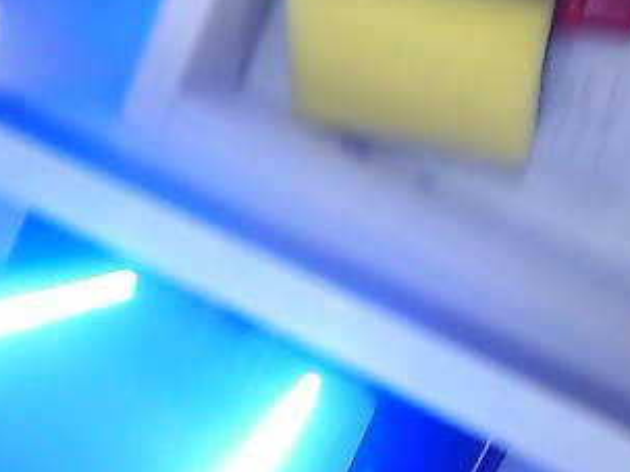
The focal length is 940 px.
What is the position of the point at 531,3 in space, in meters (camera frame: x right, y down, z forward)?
(0.077, -0.083, 0.329)

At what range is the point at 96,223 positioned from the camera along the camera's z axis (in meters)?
0.300

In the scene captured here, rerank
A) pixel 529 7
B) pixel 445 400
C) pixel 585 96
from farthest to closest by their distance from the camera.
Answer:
pixel 585 96 > pixel 529 7 > pixel 445 400

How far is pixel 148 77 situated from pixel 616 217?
19.7 cm

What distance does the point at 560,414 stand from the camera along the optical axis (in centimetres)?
26.7

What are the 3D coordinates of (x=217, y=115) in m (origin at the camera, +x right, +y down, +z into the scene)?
(-0.038, -0.046, 0.363)

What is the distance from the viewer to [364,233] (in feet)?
1.138

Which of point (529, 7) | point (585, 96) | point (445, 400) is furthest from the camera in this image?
point (585, 96)

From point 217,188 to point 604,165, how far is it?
16.1 centimetres

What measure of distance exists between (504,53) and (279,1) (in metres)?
0.114

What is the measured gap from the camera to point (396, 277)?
12.68 inches

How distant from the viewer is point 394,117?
14.66 inches

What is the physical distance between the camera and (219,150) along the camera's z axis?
36.3 centimetres

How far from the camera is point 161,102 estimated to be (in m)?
0.368

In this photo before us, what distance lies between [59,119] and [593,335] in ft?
0.665

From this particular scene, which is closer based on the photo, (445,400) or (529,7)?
(445,400)

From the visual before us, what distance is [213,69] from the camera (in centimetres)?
38.4

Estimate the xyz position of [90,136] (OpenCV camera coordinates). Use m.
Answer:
(-0.078, -0.035, 0.333)

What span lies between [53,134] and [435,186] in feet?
0.527

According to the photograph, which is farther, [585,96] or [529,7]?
[585,96]

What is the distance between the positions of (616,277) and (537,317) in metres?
0.069

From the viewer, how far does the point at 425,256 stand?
0.343m

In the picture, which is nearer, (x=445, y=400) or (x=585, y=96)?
(x=445, y=400)
